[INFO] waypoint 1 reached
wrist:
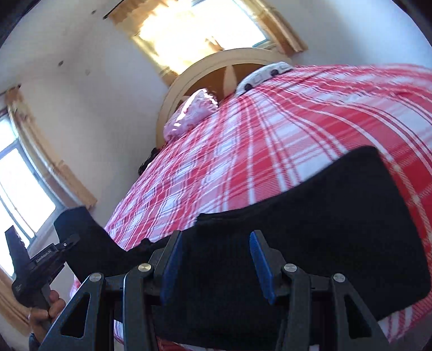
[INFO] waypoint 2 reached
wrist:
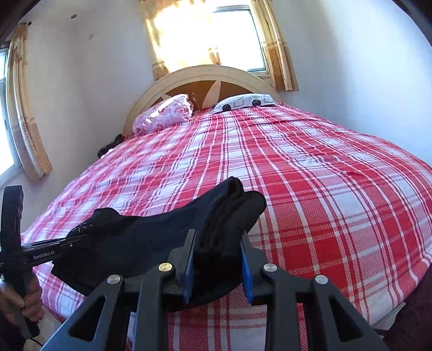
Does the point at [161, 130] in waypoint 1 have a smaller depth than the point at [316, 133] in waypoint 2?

No.

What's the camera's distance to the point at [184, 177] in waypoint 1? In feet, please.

1.7

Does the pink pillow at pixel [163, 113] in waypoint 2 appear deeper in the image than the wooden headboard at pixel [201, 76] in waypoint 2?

No.

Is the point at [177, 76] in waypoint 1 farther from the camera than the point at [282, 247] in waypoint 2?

Yes.

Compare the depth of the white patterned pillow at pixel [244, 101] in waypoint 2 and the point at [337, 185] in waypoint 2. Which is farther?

white patterned pillow at pixel [244, 101] in waypoint 2

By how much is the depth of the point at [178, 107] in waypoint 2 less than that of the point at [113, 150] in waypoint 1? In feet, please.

2.2

